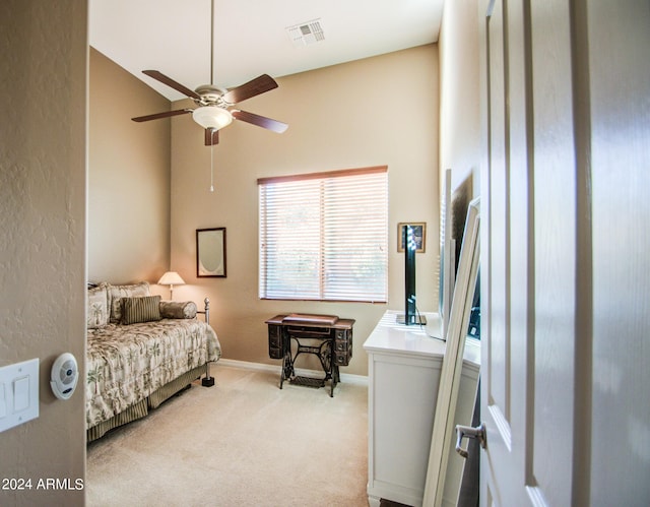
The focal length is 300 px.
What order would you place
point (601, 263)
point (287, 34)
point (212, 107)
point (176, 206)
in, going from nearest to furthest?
point (601, 263) < point (212, 107) < point (287, 34) < point (176, 206)

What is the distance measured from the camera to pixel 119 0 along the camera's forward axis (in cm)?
266

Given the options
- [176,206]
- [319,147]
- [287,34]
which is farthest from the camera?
[176,206]

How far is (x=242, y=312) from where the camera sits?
402 centimetres

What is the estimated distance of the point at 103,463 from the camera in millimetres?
2055

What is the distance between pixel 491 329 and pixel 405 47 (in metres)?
3.59

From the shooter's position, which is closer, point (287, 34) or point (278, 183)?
point (287, 34)

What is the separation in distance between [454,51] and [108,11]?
316cm

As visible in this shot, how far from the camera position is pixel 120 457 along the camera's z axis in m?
2.12

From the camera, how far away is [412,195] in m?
3.36

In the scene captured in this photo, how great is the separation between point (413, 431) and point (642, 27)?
175cm

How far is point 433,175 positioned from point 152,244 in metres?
3.84

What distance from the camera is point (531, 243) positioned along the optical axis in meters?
0.53

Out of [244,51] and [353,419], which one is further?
[244,51]

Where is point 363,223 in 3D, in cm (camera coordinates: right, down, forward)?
(46, -36, 355)

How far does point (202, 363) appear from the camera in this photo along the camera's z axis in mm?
3299

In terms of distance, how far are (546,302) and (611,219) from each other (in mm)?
180

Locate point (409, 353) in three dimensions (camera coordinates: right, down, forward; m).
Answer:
(0.45, 0.53, 1.58)

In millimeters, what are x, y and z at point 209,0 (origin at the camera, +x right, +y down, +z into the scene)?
(-1031, -2262, 2658)

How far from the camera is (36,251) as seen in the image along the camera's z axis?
0.61m

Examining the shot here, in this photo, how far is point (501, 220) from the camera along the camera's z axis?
0.70 m

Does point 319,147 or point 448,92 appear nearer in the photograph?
point 448,92

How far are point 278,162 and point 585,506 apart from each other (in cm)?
394
